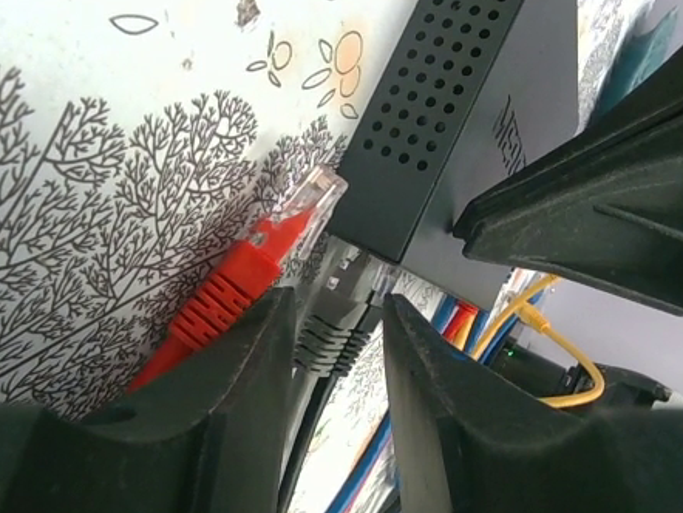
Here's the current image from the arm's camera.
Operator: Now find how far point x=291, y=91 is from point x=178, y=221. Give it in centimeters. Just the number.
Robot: 3.5
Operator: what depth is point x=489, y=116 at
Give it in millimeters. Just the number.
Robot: 154
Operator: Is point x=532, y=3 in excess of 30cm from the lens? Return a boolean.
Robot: False
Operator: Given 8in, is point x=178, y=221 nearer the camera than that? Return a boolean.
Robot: True
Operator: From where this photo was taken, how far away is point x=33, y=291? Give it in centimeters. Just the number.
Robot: 8.6
